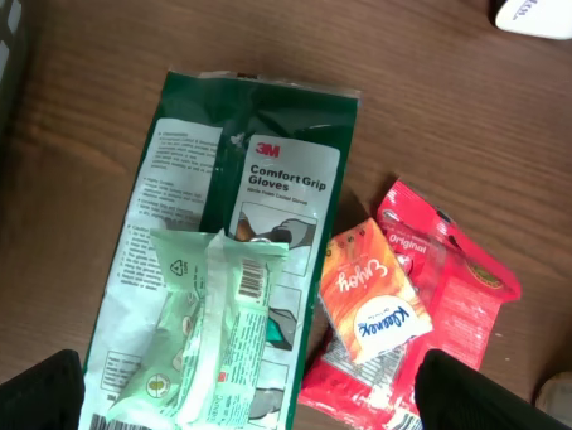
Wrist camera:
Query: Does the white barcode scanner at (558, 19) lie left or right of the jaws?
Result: right
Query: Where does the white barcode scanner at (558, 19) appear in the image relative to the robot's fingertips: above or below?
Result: above
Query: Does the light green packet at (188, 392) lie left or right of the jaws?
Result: left
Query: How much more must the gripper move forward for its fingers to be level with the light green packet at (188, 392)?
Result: 85mm
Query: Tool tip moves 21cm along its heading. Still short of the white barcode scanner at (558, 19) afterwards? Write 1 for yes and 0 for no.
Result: 1
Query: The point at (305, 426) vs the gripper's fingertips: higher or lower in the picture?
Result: lower
